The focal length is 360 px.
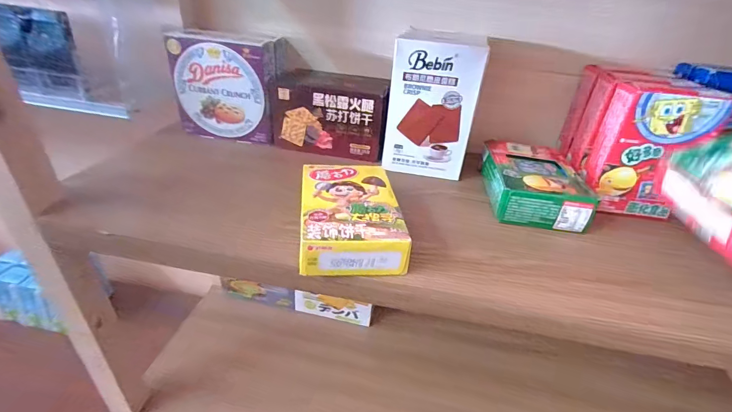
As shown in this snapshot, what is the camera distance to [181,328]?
0.636 meters

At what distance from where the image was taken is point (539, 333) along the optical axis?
288 millimetres

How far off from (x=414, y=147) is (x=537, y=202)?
0.153 meters

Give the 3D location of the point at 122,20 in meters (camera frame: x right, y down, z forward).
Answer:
(-0.281, -0.214, 0.418)

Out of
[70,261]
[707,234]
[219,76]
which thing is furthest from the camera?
[219,76]

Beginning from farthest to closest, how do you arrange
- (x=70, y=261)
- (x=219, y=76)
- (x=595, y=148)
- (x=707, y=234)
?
(x=219, y=76), (x=595, y=148), (x=70, y=261), (x=707, y=234)

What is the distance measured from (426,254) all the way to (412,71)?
203 mm

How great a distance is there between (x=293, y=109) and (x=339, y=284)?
253mm

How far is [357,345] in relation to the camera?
29.32 inches

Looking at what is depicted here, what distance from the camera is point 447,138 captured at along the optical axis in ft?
1.391

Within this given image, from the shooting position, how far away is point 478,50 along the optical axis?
0.372 metres

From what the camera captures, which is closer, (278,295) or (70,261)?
(70,261)

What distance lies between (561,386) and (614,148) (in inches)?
17.28

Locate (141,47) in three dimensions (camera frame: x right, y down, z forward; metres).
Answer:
(-0.279, -0.197, 0.451)

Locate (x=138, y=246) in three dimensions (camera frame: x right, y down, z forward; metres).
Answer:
(-0.221, 0.039, 0.353)

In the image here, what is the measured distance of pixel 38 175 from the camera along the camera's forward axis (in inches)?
12.47

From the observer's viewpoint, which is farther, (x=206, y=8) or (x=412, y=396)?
(x=412, y=396)

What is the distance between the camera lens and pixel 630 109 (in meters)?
0.352

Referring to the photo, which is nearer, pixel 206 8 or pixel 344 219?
pixel 344 219

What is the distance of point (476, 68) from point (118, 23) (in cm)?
40.6

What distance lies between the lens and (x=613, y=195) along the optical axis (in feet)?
1.298

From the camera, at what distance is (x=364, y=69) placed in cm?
48.9

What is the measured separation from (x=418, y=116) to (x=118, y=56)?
0.357 metres
